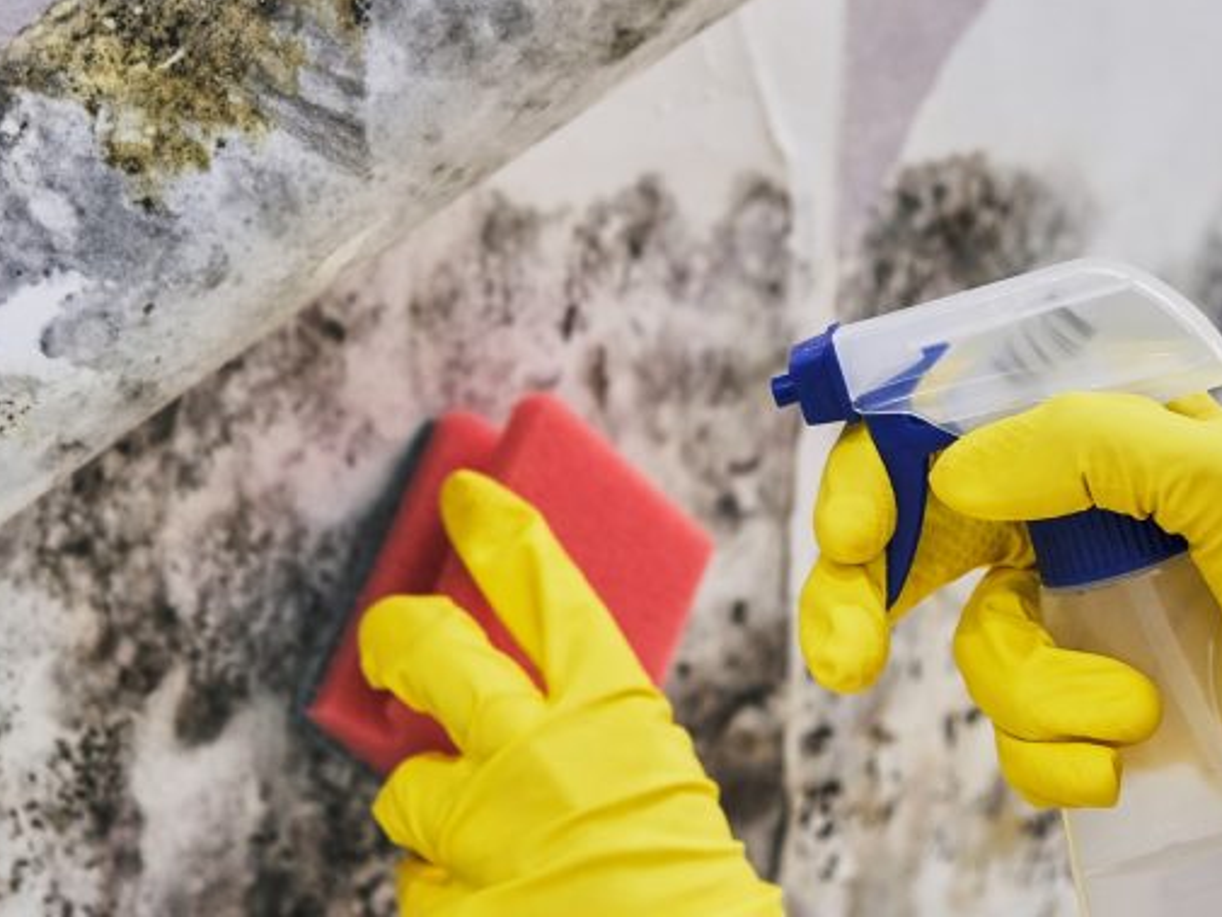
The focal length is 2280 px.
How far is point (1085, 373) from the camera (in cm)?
44.1
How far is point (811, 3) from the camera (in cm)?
63.3
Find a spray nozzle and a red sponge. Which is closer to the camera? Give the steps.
Spray nozzle: pixel (1007, 376), depth ≈ 44.1 cm
Red sponge: pixel (581, 521), depth ≈ 56.5 cm
Comparison: 44.1 < 56.5
Closer: spray nozzle
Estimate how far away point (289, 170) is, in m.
0.45
